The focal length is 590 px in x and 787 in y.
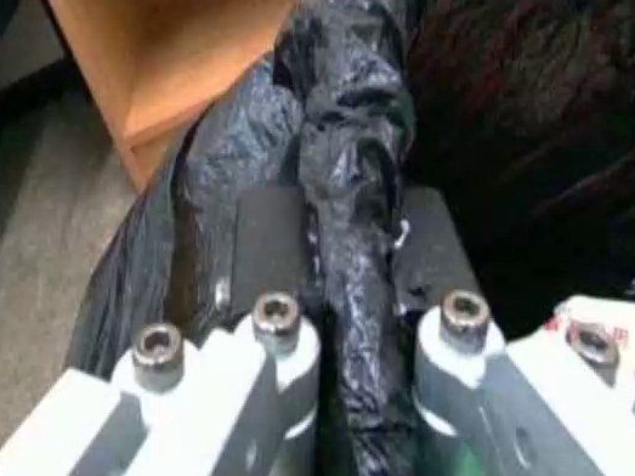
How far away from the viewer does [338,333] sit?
97 mm

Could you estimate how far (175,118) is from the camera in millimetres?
687

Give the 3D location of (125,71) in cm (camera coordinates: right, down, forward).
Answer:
(-24.9, -16.2, 74.2)

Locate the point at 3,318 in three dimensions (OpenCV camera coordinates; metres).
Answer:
(-0.364, 0.070, 0.667)

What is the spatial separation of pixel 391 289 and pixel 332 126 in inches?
1.07

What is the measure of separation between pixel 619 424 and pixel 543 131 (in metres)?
0.155

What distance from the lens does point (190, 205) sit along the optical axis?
136mm

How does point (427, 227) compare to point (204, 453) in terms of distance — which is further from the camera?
point (427, 227)

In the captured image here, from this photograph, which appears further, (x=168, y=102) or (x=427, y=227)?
(x=168, y=102)

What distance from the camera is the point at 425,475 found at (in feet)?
0.315

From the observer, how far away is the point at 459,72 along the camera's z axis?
189mm

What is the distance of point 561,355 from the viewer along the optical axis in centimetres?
8.2

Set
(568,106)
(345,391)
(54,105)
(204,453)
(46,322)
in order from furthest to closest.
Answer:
(54,105)
(46,322)
(568,106)
(345,391)
(204,453)

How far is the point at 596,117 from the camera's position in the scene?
8.39 inches

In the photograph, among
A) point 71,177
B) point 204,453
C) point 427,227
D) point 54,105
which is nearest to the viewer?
point 204,453

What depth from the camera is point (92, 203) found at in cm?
75.4

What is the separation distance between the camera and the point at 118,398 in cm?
7.8

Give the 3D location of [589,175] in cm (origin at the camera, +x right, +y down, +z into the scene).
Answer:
(10.0, -1.8, 22.5)

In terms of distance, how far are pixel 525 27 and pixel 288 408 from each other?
0.451 feet

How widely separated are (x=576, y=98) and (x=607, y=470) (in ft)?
0.526

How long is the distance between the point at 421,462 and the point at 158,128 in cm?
64.7

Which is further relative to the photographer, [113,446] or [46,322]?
[46,322]

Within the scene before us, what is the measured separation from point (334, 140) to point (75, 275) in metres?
0.636
